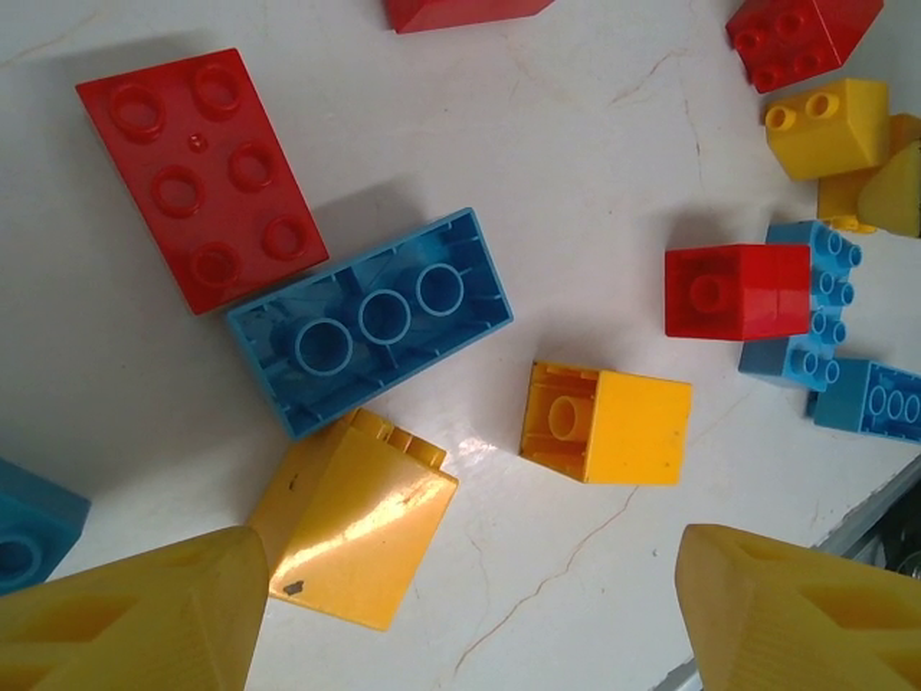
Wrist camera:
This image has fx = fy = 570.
### If someone pokes the left side of the yellow sloped lego at (354, 517) from the camera's perspective, does it slide closer or farther with respect to the yellow square lego at (606, 422)? Answer in JSON.
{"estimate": "closer"}

### If this picture were rotated 180 degrees, would the yellow sloped lego at (354, 517) end up to the right or left of the yellow square lego at (606, 422)? Answer in JSON.
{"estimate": "right"}

### If a waterline drawn on the image rose steadily from its bottom edge, which of the upturned blue lego at (373, 317) or the yellow square lego at (606, 422) would it reach last? Answer in JSON.
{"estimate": "the upturned blue lego"}

### Tearing strips off a print of this image starting at its top, which of the upturned blue lego at (373, 317) or the yellow sloped lego at (354, 517) is torn away first? Answer in JSON.
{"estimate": "the upturned blue lego"}

